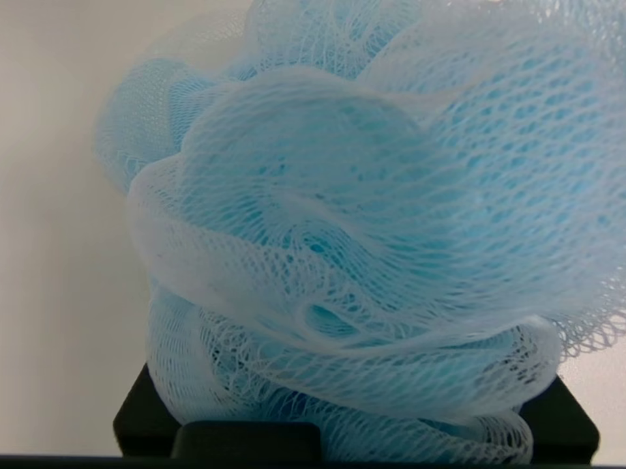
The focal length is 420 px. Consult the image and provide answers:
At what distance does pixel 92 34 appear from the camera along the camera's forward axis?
0.137 meters

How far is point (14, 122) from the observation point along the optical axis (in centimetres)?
14.1

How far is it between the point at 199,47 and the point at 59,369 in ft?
0.439

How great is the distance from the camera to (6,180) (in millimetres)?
145

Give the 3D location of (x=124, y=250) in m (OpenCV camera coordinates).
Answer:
(-0.070, 0.006, 0.153)

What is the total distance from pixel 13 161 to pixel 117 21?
6.2cm

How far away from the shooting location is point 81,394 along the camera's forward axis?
0.540 feet

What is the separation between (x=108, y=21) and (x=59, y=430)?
6.27 inches

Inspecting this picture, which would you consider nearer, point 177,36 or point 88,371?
point 177,36

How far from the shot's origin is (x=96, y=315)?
15.8 cm

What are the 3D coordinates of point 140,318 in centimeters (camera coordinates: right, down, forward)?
(-6.7, 3.3, 15.9)

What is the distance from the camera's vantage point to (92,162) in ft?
0.479

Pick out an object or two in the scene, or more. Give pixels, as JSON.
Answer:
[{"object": "pouf", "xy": [393, 215]}]

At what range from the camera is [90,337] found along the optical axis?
160mm

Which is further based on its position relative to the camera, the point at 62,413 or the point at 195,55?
the point at 62,413

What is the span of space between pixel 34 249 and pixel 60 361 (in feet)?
0.151

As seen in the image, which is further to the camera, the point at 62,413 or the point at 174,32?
the point at 62,413

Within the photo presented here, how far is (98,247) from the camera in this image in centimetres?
15.2
